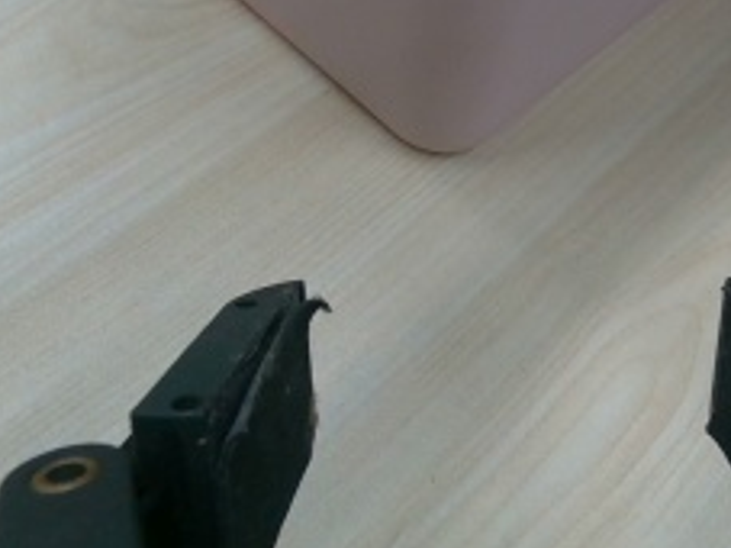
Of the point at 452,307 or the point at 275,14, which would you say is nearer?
the point at 452,307

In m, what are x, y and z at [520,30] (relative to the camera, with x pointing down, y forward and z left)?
(-0.060, 0.169, -0.038)

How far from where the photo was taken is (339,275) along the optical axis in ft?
0.635

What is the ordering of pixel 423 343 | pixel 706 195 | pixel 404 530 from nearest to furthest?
1. pixel 404 530
2. pixel 423 343
3. pixel 706 195

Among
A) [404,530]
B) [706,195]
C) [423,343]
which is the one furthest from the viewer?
[706,195]

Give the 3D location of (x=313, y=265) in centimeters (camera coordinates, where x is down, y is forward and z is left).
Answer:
(-0.2, 19.5, 1.3)

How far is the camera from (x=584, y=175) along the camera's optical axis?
8.27 inches

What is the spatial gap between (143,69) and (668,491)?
0.194m

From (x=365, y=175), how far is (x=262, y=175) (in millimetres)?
30

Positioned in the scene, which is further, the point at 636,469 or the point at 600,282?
the point at 600,282

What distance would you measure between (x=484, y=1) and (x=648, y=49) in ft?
0.358

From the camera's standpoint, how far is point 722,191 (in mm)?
209

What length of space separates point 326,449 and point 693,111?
0.533 feet

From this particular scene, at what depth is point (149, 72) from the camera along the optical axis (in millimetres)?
225

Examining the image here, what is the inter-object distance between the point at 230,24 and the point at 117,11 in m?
0.035

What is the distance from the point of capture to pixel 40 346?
18.4cm

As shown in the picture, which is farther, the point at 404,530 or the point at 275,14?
the point at 275,14

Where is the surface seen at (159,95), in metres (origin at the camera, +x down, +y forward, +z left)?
(-0.054, 0.220, 0.061)

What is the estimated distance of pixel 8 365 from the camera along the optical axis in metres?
0.182

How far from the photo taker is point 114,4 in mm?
237

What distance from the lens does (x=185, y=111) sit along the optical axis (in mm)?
218

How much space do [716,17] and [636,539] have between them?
0.190 meters

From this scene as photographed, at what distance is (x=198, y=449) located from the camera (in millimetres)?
71
